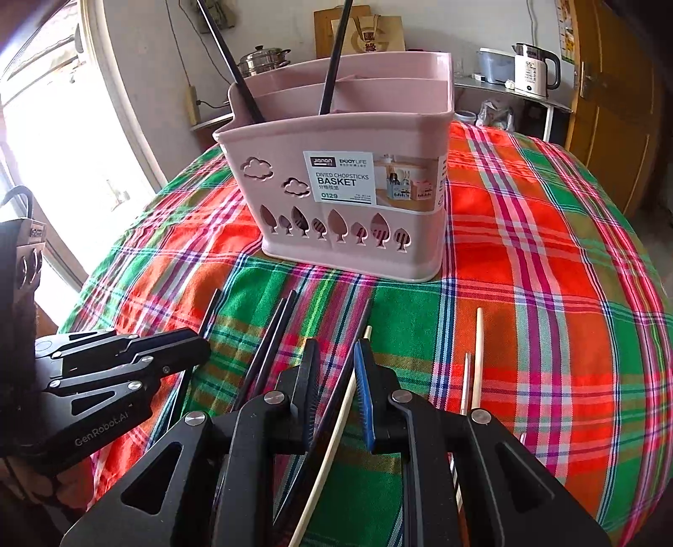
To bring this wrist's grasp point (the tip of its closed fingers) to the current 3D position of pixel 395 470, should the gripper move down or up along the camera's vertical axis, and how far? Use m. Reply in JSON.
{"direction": "down", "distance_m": 0.055}

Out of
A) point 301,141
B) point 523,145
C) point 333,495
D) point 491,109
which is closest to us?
point 333,495

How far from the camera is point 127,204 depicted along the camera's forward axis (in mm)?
2449

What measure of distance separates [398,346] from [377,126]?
115mm

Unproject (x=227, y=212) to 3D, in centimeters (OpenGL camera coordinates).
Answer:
(-12.0, 7.9, -26.6)

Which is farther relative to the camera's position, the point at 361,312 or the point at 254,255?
the point at 254,255

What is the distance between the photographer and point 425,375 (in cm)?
12.8

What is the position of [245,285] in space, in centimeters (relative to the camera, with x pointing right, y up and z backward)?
(-6.8, -0.2, -19.1)

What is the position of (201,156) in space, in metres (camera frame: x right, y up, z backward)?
(-0.285, 0.271, -0.457)

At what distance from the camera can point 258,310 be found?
175 mm

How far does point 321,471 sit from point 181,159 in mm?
1487

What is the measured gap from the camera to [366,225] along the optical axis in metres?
0.155

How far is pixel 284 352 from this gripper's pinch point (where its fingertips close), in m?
0.039

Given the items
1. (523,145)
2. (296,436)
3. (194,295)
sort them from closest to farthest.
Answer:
(296,436)
(194,295)
(523,145)

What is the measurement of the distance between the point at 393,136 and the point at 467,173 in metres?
0.201

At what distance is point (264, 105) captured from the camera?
15.2 centimetres

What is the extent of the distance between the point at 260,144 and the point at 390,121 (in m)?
0.077

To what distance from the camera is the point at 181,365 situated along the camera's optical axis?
0.434 ft

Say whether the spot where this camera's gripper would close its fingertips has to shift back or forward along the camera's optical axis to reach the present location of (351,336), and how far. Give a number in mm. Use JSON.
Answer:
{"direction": "forward", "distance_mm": 22}

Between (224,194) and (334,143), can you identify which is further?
(224,194)

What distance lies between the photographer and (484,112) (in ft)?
2.983

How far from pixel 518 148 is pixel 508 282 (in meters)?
0.303

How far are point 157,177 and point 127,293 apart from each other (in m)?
1.220

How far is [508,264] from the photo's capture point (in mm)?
157

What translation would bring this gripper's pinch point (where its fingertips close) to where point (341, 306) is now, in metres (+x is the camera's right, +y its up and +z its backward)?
(0.003, 0.021, -0.036)

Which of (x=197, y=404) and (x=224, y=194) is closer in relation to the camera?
(x=197, y=404)

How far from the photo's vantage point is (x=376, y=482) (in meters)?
0.097
